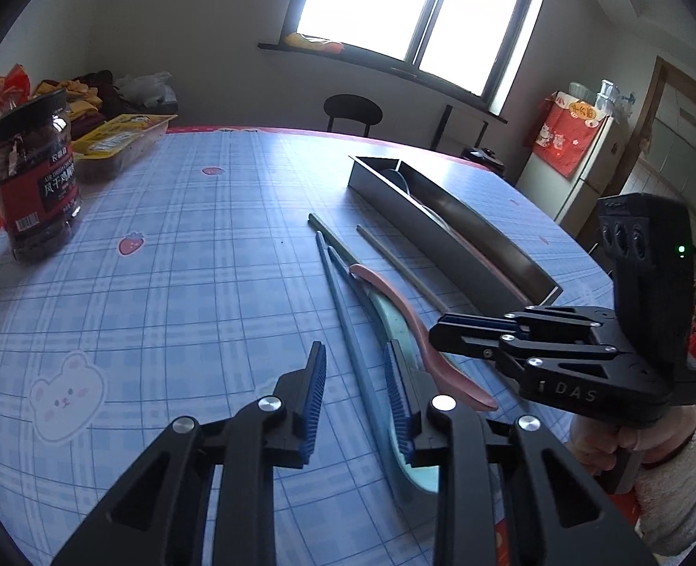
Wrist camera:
camera to the spot at pixel column 238, row 170 distance pls
Report lengths in m. Roughly is fine. Answer in JSON.
Answer:
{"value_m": 0.32}
The spot at pixel column 509, row 162 is how far from the camera? Report lengths in m. Roughly is fine. Answer in JSON.
Answer:
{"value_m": 1.75}
Distance from the spot at pixel column 237, row 405 to the spot at pixel column 539, row 226? Report lengths in m. Roughly is fine. Answer in JSON.
Answer:
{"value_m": 0.63}
Need the closer of the spot at pixel column 237, row 405 and the spot at pixel column 174, row 215 to the camera. Answer in JSON.
Answer:
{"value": "spot at pixel column 237, row 405"}
Figure out whether the spot at pixel column 539, row 226 or the spot at pixel column 372, row 321 is nearer the camera. Answer in JSON.
Answer:
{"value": "spot at pixel column 372, row 321"}
